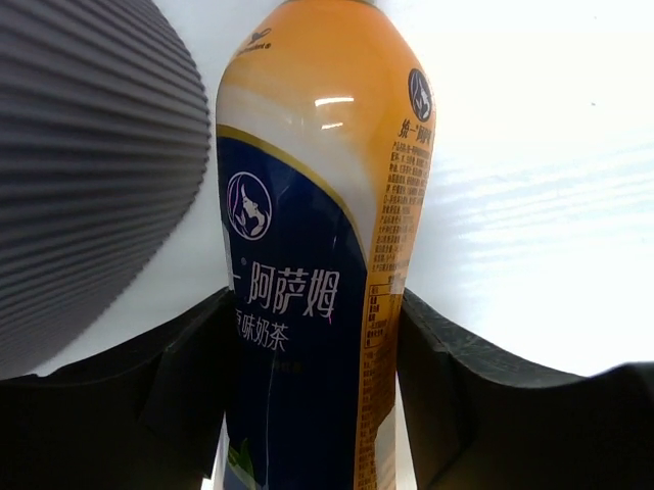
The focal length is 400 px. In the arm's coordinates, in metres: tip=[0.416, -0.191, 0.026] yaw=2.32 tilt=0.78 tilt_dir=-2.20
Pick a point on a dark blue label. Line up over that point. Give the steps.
Dark blue label: at (308, 246)
Spot straight below the gripper: (314, 294)
Gap right in the image ≈ 0.010 m
Gap up in the image ≈ 0.024 m
Image right, in the arm's axes = (cos(yaw), sin(yaw)) = (cos(2.32), sin(2.32)) = (-0.681, 0.732)
Image up, in the arm's axes = (-sin(yaw), cos(yaw)) = (-0.732, -0.681)
Move = gap right * image right + gap up * image up = 0.010 * (-0.681, 0.732) + 0.024 * (-0.732, -0.681) = (-0.024, -0.009) m
Goal = tip + move = (0.416, -0.191) + (-0.024, -0.009) = (0.392, -0.200) m
Distance to move = sqrt((-0.024)^2 + (-0.009)^2) = 0.026 m
Lined up before the move (within 0.02 m)? 0.026 >= 0.02, so no
